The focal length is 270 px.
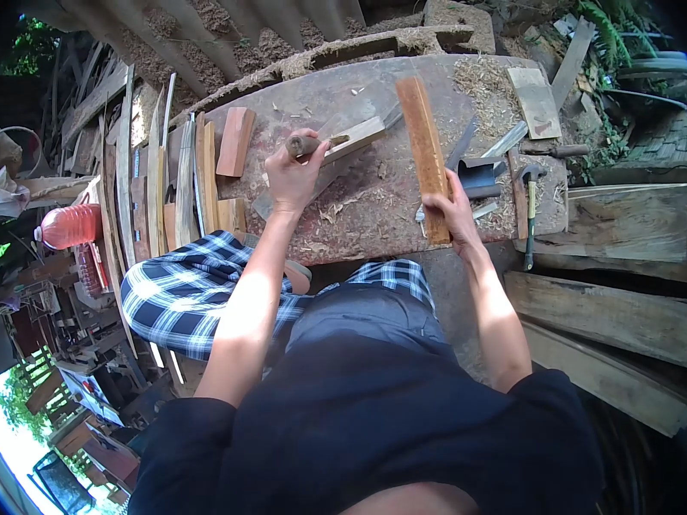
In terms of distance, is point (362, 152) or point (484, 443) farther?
point (362, 152)

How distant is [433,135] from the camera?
0.37 m

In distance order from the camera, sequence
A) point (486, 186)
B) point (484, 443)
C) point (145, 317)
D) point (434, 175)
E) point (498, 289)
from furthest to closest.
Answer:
point (486, 186)
point (434, 175)
point (498, 289)
point (145, 317)
point (484, 443)

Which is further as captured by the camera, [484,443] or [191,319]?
[191,319]

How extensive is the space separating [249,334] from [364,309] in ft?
0.52

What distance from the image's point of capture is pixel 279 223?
355 mm

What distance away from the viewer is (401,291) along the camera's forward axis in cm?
46.1

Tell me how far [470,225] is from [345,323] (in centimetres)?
23.9

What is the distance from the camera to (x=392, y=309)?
371 mm

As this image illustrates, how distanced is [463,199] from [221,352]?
1.358 ft

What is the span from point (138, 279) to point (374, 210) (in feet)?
1.62

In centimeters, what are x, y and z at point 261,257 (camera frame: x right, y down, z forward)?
(-11.0, 0.0, 34.3)

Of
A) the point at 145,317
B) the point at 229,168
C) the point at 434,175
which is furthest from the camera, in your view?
the point at 229,168

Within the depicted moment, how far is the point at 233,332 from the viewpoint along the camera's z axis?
296mm

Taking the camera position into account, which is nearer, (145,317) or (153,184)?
(145,317)

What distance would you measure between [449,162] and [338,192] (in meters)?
0.27

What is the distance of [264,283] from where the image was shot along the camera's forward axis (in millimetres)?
329

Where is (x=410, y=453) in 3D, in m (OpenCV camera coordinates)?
(0.044, 0.125, 0.131)

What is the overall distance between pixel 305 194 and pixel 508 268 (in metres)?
1.20

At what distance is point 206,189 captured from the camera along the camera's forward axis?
2.013 feet

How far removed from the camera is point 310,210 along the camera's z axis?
622 mm

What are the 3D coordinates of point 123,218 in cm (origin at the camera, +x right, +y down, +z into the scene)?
(-78.5, -14.4, 69.6)

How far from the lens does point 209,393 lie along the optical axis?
0.22m
